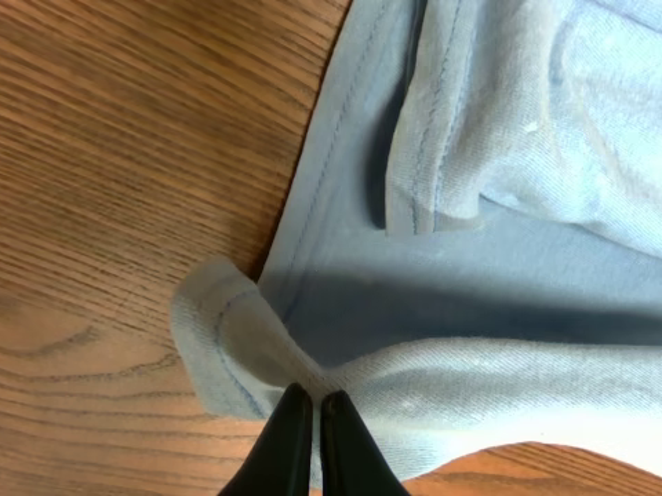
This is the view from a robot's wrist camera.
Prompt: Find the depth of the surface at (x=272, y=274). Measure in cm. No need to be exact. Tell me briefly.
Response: Along the camera's viewing axis, the surface at (x=272, y=274) is 16 cm out.

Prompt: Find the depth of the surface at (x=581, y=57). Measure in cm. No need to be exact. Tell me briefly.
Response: Along the camera's viewing axis, the surface at (x=581, y=57) is 14 cm out.

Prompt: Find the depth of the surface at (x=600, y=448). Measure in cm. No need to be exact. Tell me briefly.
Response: Along the camera's viewing axis, the surface at (x=600, y=448) is 19 cm out.

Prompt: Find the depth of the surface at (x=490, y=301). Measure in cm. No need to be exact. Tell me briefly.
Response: Along the camera's viewing axis, the surface at (x=490, y=301) is 17 cm out.

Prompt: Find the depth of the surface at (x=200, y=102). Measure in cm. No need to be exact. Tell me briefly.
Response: Along the camera's viewing axis, the surface at (x=200, y=102) is 14 cm out.

